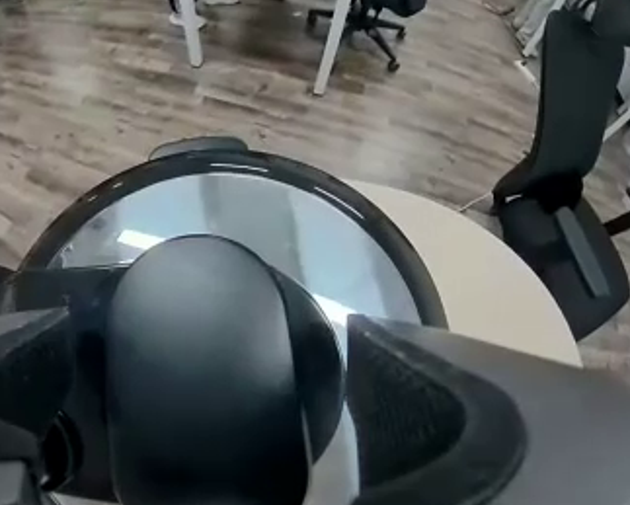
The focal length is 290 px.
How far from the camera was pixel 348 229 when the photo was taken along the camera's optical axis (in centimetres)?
14.3

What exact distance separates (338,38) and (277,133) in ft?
1.680

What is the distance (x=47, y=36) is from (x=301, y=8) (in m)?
1.916

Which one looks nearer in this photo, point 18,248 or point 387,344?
point 387,344

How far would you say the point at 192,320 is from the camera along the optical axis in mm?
92

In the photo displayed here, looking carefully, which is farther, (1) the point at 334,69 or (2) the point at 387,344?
(1) the point at 334,69

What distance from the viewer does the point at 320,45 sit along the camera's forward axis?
61.14 inches

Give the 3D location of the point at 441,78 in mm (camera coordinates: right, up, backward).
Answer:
(861, 1005, -1685)

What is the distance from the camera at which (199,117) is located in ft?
4.031

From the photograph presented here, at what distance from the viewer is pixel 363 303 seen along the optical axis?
0.144 metres

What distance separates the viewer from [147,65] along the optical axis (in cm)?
123.1

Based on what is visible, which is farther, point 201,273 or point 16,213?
point 16,213

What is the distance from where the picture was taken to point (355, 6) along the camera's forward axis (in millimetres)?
1474

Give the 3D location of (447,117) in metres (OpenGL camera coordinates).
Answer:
(0.784, 0.697, -1.585)

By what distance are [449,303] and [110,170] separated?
4.295ft

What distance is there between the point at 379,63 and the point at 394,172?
767 millimetres

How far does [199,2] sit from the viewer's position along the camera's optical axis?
1.458m

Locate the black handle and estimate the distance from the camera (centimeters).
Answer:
[211, 322], 9.3 centimeters
